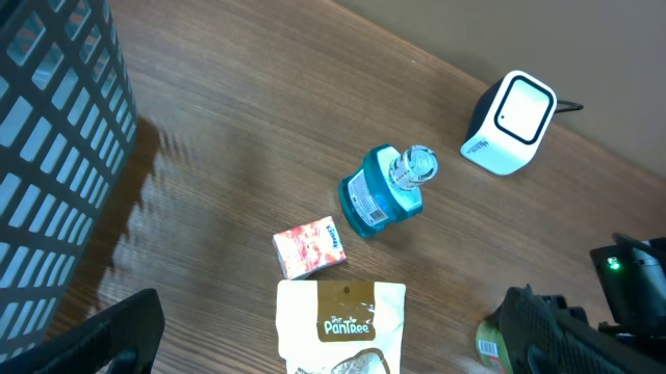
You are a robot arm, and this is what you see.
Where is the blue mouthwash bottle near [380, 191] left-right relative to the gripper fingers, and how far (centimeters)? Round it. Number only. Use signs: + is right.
4
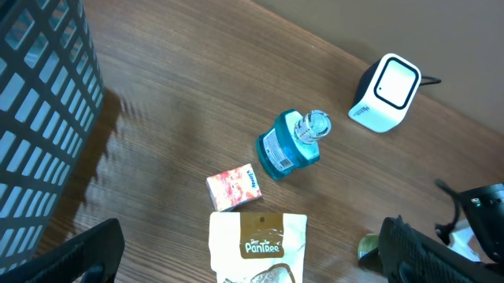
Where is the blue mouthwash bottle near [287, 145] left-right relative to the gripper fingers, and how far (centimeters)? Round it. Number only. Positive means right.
4
